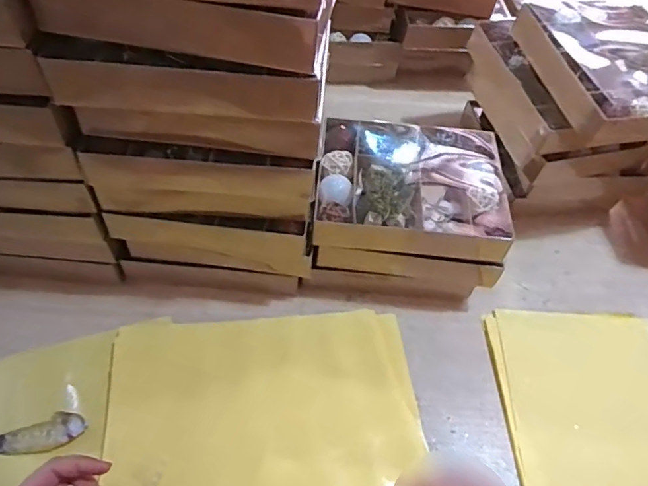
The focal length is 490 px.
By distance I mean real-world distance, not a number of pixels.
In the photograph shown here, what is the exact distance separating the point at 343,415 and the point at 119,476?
216 millimetres

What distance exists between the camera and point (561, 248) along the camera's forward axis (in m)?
0.649

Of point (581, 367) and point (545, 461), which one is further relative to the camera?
point (581, 367)

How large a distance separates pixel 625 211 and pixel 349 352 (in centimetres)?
46.2

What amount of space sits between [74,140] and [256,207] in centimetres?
17.1

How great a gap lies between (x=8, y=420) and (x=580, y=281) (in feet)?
2.183

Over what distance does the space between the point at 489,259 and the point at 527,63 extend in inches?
10.81

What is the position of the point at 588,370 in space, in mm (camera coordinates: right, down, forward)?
(287, 138, 533)

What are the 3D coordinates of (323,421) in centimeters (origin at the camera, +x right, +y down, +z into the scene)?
(-0.1, 17.6, 48.3)

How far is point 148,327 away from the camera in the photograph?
1.792 ft

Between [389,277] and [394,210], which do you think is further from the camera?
[389,277]

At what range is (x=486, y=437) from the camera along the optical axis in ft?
1.650

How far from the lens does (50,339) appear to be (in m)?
0.558

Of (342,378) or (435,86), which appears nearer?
(342,378)

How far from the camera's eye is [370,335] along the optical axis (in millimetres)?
530

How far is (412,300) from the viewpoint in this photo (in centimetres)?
59.0

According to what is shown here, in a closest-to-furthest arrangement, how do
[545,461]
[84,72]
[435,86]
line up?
[84,72]
[545,461]
[435,86]

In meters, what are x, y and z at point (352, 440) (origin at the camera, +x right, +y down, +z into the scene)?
(0.028, 0.192, 0.478)

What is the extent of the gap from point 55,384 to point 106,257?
0.141 metres

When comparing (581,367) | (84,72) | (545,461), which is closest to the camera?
(84,72)

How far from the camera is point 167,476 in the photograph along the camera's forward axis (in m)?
0.459

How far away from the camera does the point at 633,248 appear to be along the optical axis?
65.8cm

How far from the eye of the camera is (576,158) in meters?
0.605
